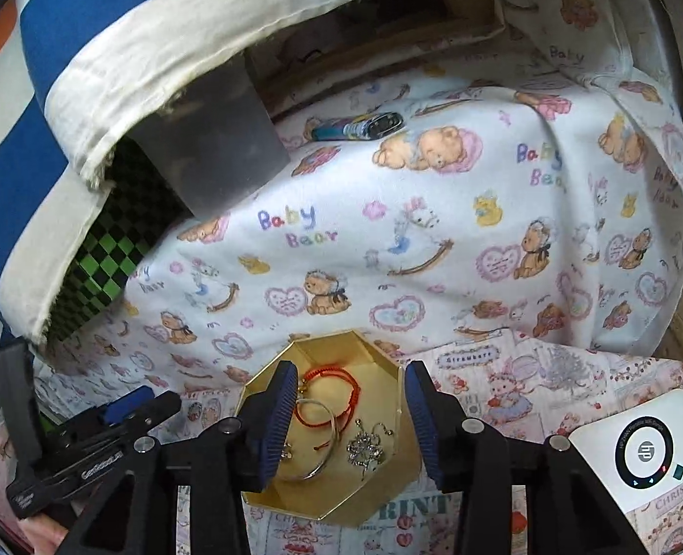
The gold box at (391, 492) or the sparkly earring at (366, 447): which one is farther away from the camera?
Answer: The sparkly earring
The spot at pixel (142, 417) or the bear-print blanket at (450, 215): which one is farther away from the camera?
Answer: The spot at pixel (142, 417)
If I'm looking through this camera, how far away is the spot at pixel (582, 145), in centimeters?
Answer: Roughly 9.8 centimeters
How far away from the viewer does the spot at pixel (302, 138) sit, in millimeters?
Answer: Roughly 219 millimeters
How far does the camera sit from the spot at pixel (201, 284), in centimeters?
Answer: Roughly 18.7 centimeters
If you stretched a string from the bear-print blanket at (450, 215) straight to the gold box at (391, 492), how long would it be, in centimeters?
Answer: Roughly 14.7 centimeters
